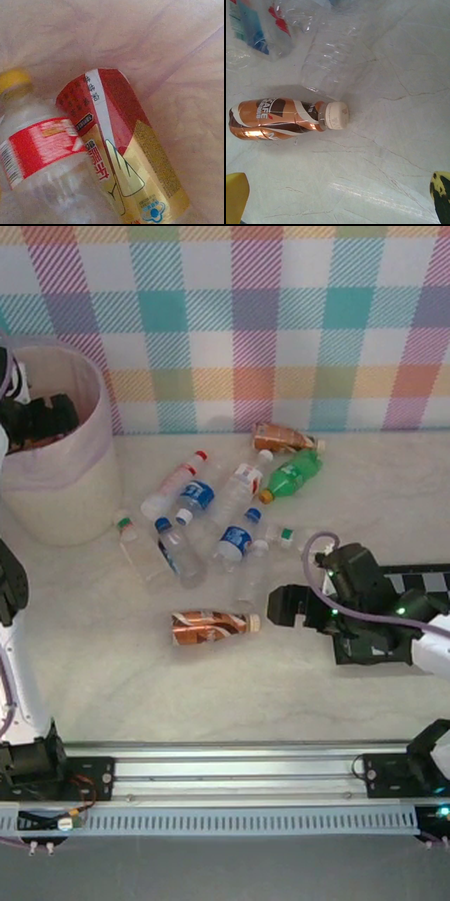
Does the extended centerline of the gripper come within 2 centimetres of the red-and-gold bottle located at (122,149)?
No.

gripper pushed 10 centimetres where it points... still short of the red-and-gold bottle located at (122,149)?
No.

